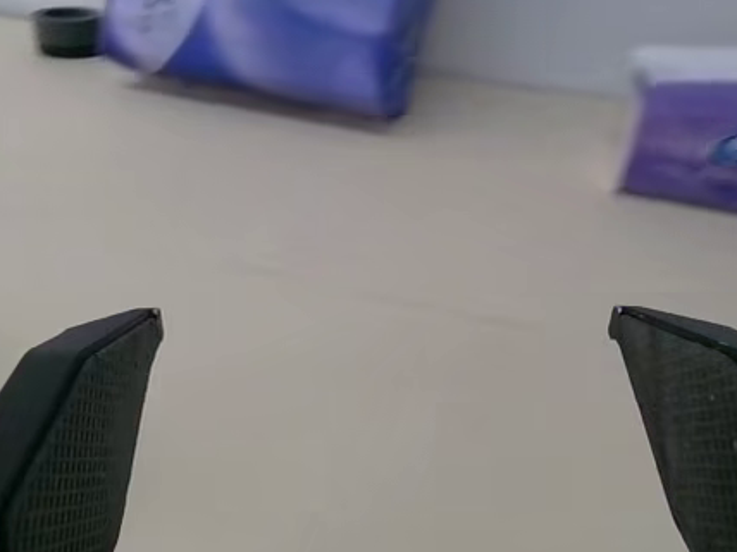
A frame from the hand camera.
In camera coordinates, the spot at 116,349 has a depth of 8.2 centimeters.
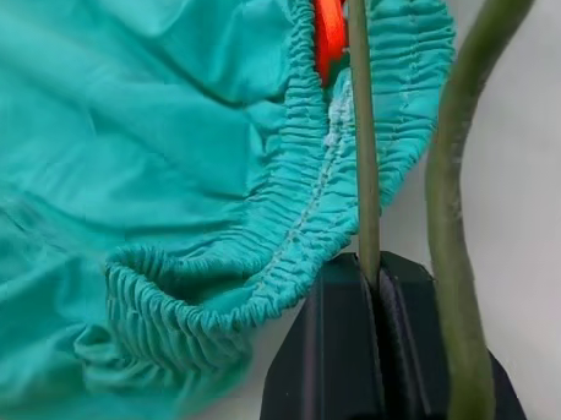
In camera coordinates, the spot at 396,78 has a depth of 10.7 centimeters.
